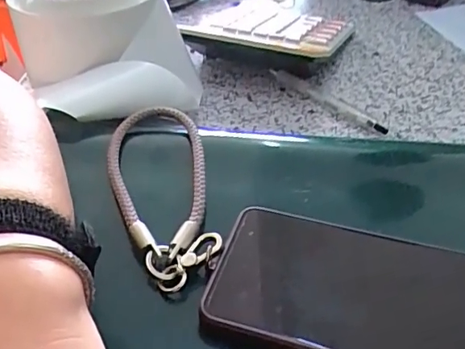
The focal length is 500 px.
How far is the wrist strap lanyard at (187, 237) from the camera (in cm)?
30.3
